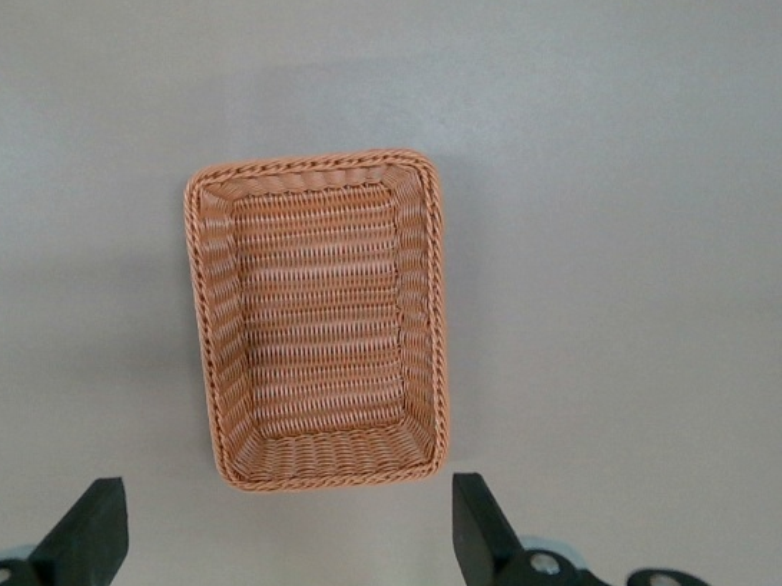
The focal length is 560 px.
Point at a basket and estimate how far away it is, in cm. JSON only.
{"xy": [315, 251], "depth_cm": 59.7}
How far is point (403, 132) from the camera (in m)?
0.578
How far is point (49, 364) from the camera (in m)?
0.624
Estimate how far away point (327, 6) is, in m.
0.555
